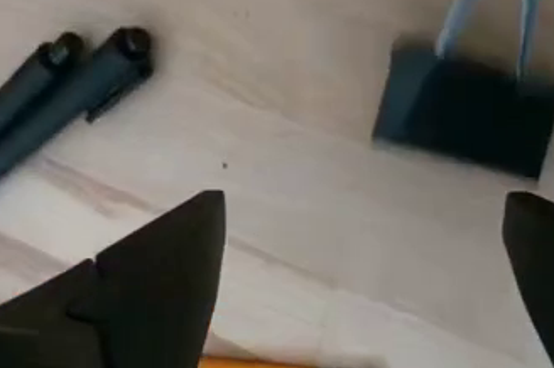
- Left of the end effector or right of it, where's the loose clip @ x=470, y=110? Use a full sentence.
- With respect to the fingers, the loose clip @ x=470, y=110 is located on the right.
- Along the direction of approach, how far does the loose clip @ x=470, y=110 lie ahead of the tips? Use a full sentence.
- Counting only the direction the gripper points, the loose clip @ x=470, y=110 is ahead of the jaw tips by 0.6 cm.
